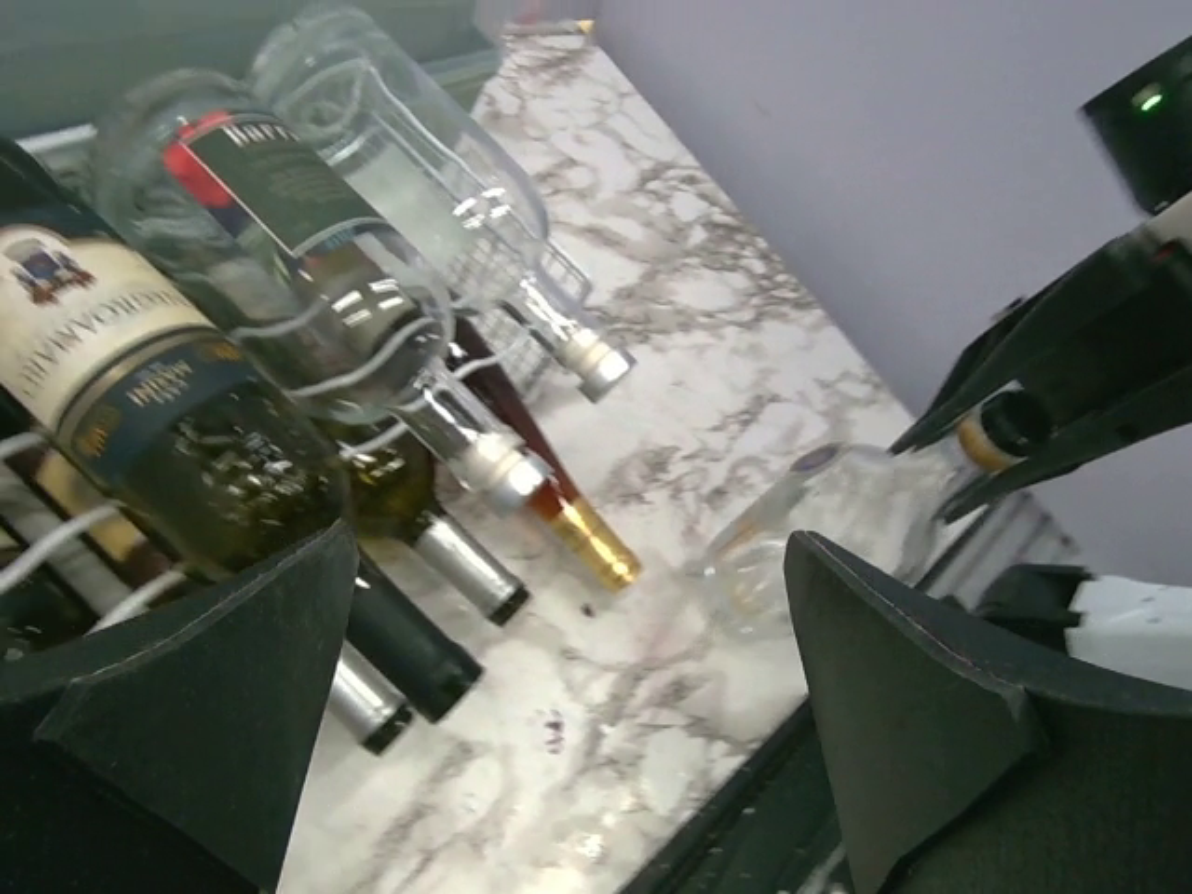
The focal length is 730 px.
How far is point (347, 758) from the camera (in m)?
0.385
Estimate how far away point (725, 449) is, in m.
0.619
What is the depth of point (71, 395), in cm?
25.5
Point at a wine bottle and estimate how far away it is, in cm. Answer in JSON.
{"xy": [155, 405], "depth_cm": 25.8}
